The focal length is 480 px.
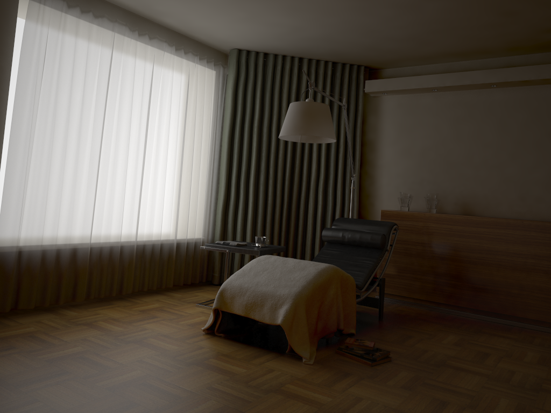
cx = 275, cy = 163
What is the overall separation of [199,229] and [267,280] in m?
1.85

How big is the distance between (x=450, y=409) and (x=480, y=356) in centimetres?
99

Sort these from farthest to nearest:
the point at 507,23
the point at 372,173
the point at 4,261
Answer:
the point at 372,173
the point at 507,23
the point at 4,261

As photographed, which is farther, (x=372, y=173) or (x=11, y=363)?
(x=372, y=173)

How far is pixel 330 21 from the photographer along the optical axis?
4053 millimetres

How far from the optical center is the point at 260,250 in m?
3.76

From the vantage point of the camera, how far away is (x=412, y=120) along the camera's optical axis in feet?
16.8

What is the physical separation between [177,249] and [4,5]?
2492 mm

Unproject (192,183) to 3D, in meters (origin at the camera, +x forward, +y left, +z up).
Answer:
(4.71, 0.82, -0.19)

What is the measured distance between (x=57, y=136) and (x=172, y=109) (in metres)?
1.18

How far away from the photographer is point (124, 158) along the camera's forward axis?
4.02 meters

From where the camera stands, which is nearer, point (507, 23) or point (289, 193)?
point (507, 23)

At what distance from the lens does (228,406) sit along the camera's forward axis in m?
2.12

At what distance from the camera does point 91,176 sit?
147 inches

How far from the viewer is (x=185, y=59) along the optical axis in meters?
4.63

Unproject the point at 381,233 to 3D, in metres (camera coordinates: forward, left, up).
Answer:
(4.02, -0.89, -0.59)

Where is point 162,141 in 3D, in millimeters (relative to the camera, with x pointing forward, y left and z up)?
(4374, 1037, 208)

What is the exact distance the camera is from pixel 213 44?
4921 millimetres

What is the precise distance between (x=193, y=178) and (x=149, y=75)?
1.10 m

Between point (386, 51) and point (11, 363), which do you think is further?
point (386, 51)

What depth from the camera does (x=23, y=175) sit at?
130 inches

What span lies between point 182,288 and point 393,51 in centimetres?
313

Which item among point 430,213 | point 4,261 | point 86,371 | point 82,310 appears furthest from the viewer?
point 430,213
